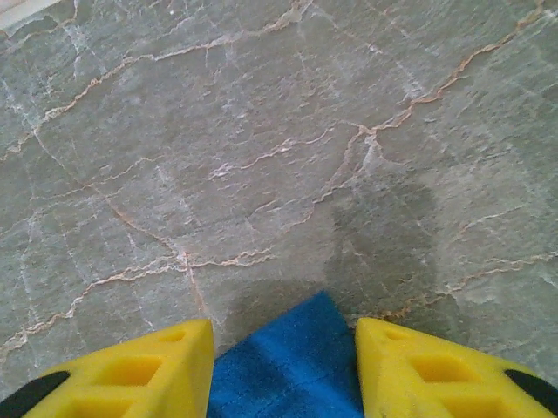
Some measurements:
the point at [313, 346] z distance from camera:
3.7 in
the point at [87, 348] or the point at [386, 221] farther away:
the point at [87, 348]
sensor-to-point at [121, 153] distance:
4.6 in
the point at [116, 282] camera range:
4.6 in
